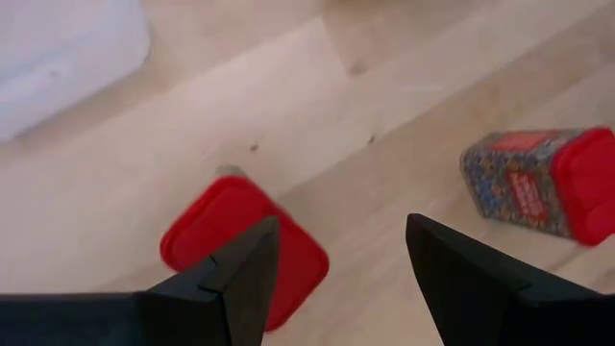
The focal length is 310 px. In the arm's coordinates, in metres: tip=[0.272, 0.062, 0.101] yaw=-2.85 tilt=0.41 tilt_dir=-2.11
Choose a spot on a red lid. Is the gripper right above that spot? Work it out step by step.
Red lid: pixel (583, 160)
Spot straight below the gripper: (275, 192)
Gap right in the image ≈ 0.162 m
Gap up in the image ≈ 0.024 m
Image right, in the arm's axes = (cos(yaw), sin(yaw)) = (cos(-2.85), sin(-2.85)) = (-0.958, -0.287)
Image up, in the arm's axes = (-sin(yaw), cos(yaw)) = (0.287, -0.958)
Move = gap right × image right + gap up × image up = 0.162 × (-0.958, -0.287) + 0.024 × (0.287, -0.958) = (-0.148, -0.069) m
Target = tip + move = (0.272, 0.062) + (-0.148, -0.069) = (0.124, -0.007) m
Distance to move = √((-0.148)² + (-0.069)²) = 0.163 m
Lined up (within 0.02 m)? 0.163 ≥ 0.02, so no
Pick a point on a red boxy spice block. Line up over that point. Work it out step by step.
Red boxy spice block: pixel (539, 173)
Spot straight below the gripper: (275, 192)
Gap right in the image ≈ 0.149 m
Gap up in the image ≈ 0.015 m
Image right, in the arm's axes = (cos(yaw), sin(yaw)) = (cos(-2.85), sin(-2.85)) = (-0.958, -0.287)
Image up, in the arm's axes = (-sin(yaw), cos(yaw)) = (0.287, -0.958)
Move = gap right × image right + gap up × image up = 0.149 × (-0.958, -0.287) + 0.015 × (0.287, -0.958) = (-0.138, -0.057) m
Target = tip + move = (0.272, 0.062) + (-0.138, -0.057) = (0.134, 0.005) m
Distance to move = √((-0.138)² + (-0.057)²) = 0.149 m
Already lined up (within 0.02 m)? 0.149 ≥ 0.02, so no
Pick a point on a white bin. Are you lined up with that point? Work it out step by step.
White bin: pixel (75, 41)
Spot straight below the gripper: (275, 192)
Gap right in the image ≈ -0.114 m
Gap up in the image ≈ 0.090 m
Image right, in the arm's axes = (cos(yaw), sin(yaw)) = (cos(-2.85), sin(-2.85)) = (-0.958, -0.287)
Image up, in the arm's axes = (-sin(yaw), cos(yaw)) = (0.287, -0.958)
Move = gap right × image right + gap up × image up = -0.114 × (-0.958, -0.287) + 0.090 × (0.287, -0.958) = (0.135, -0.054) m
Target = tip + move = (0.272, 0.062) + (0.135, -0.054) = (0.407, 0.008) m
Distance to move = √(0.135² + (-0.054)²) = 0.145 m
Lined up (within 0.02 m)? 0.145 ≥ 0.02, so no
